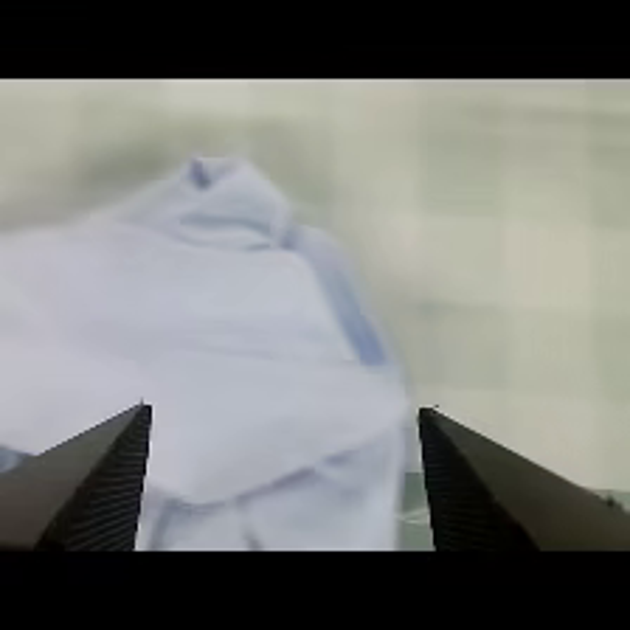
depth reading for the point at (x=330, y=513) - 30.7 centimetres
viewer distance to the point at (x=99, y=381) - 31.3 centimetres
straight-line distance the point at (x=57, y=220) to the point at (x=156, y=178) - 5.0 centimetres
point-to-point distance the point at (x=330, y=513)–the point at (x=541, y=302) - 13.8 centimetres
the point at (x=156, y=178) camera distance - 31.6 centimetres
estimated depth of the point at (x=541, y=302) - 31.4 centimetres
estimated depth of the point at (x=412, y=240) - 31.5 centimetres
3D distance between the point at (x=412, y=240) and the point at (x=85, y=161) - 15.7 centimetres
